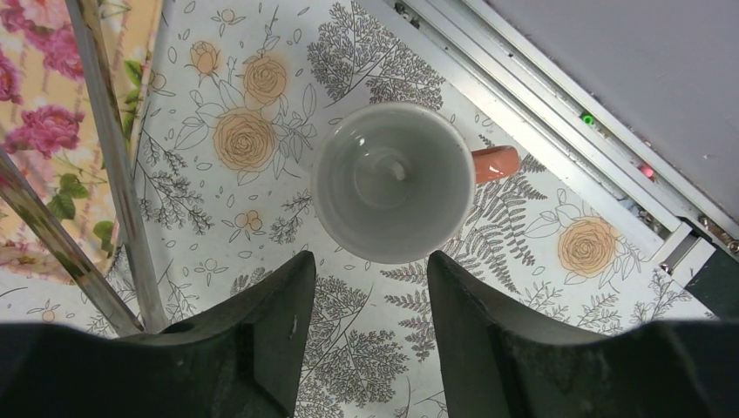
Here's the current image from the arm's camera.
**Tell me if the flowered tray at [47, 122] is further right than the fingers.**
No

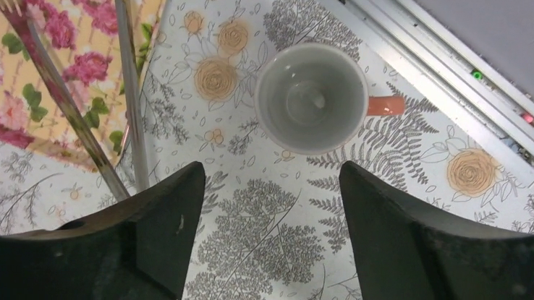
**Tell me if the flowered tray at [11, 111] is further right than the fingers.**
No

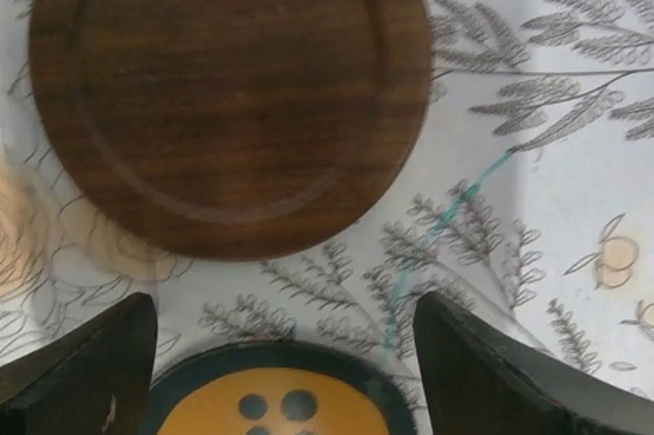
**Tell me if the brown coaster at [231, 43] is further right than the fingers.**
No

